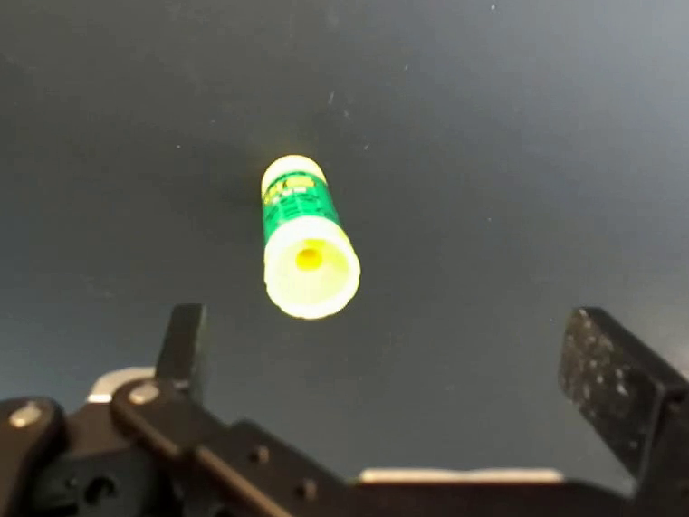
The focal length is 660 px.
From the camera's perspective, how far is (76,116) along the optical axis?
296 millimetres

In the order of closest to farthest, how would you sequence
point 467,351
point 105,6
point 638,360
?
point 638,360 → point 105,6 → point 467,351

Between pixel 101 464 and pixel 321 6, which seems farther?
pixel 321 6

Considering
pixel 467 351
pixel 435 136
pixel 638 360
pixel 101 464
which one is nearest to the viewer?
pixel 101 464

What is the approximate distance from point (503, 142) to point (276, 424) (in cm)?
19.2

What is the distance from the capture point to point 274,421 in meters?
0.37

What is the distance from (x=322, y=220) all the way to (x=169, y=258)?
0.438ft

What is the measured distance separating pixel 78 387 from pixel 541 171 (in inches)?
10.42

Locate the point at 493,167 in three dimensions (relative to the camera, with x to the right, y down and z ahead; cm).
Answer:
(7.1, -4.4, 33.1)

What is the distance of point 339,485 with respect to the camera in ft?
0.29

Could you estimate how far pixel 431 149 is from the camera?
32.4cm

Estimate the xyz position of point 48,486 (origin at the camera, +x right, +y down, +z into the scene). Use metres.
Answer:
(-0.047, 0.036, 0.101)

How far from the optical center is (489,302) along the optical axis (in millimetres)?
359

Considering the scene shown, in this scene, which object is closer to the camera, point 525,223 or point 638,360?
point 638,360

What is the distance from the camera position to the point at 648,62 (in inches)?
12.65

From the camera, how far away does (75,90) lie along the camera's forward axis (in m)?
0.29

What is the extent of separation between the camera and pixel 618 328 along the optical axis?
0.499ft

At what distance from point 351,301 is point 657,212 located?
157 mm

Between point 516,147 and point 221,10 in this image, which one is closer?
point 221,10

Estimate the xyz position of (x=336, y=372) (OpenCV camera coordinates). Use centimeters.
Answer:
(-0.5, 6.2, 36.4)

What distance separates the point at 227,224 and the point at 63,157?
0.08m

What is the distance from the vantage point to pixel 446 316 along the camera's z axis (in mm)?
360

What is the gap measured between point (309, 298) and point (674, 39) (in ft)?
0.71
